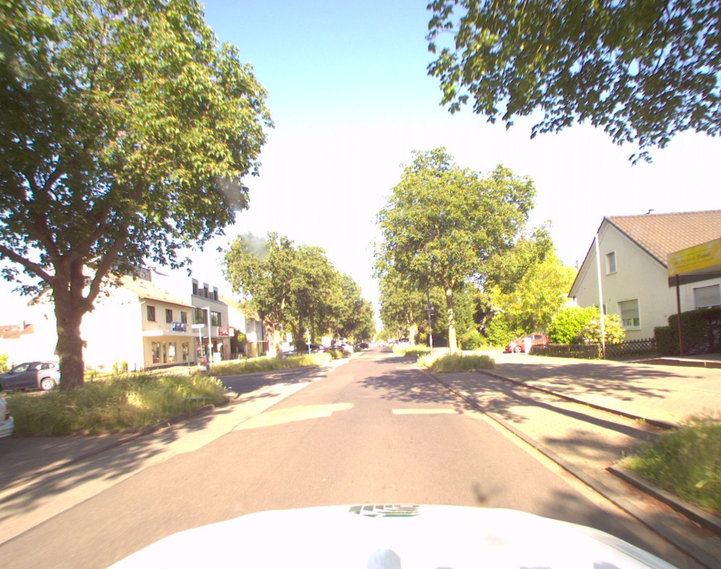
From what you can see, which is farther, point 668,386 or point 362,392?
point 362,392

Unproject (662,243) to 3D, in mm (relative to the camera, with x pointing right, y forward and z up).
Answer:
(13413, 19062, 1756)

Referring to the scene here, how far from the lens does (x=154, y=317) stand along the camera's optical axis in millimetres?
39146

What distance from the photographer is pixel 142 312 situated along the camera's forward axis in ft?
121

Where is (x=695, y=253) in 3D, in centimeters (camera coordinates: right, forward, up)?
(992, 1263, 88)

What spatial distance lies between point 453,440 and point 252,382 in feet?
50.9

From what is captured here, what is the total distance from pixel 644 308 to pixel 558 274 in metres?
18.5

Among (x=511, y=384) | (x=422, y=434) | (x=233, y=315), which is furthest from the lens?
(x=233, y=315)

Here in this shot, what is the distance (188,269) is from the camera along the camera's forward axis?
14.5 meters

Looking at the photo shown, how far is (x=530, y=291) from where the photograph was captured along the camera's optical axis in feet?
129

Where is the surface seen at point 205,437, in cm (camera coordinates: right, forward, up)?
(-285, 786, -280)

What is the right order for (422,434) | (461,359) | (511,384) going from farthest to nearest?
(461,359) > (511,384) > (422,434)

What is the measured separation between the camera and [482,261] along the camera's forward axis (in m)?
20.5

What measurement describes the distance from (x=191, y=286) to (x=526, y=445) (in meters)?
47.6

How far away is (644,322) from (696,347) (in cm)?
528

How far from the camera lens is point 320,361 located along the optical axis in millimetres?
33963

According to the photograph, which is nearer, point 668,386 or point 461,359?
point 668,386

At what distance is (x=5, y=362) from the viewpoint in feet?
111

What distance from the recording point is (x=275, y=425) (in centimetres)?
845

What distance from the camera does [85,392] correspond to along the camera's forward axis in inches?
408

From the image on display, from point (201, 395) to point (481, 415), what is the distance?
8046 millimetres

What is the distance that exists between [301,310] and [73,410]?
31.7m

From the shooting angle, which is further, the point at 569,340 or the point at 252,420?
the point at 569,340
